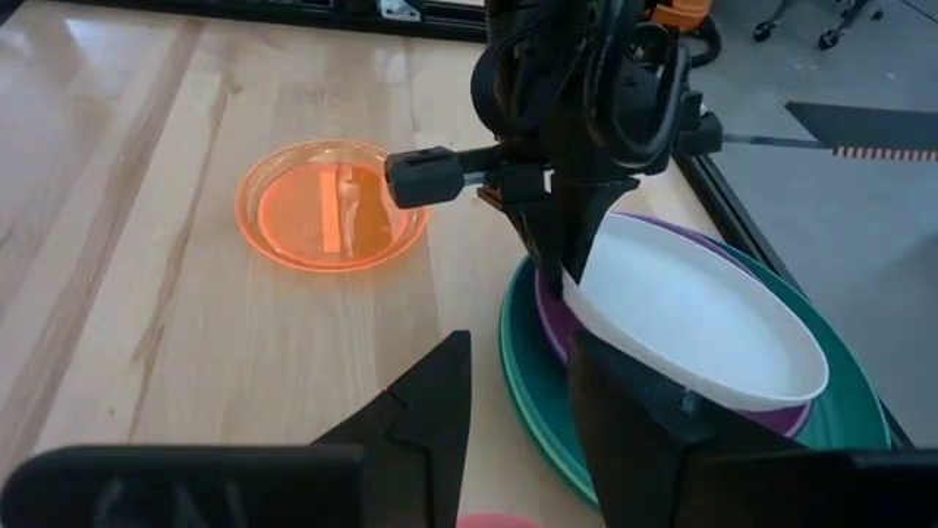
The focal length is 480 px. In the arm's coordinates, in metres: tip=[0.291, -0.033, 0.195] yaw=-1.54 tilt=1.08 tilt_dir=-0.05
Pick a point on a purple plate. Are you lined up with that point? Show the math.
Purple plate: pixel (550, 317)
Where the gripper would land if it went straight down: below the picture
Offset right in the picture: about 0.063 m
Offset up in the picture: about 0.115 m
Picture right, in the arm's axes = (cos(yaw), sin(yaw)) = (cos(-1.54), sin(-1.54)) = (0.031, -1.000)
Picture up, in the arm's axes = (-sin(yaw), cos(yaw)) = (1.000, 0.031)
Move = offset right * picture right + offset up * picture up = 0.063 * (0.031, -1.000) + 0.115 * (1.000, 0.031) = (0.117, -0.059) m
New position = tip + move = (0.291, -0.033) + (0.117, -0.059) = (0.408, -0.092) m
Length of the move = sqrt(0.117^2 + (-0.059)^2) = 0.131 m
Lined up (within 0.02 m)? 0.131 >= 0.02, so no
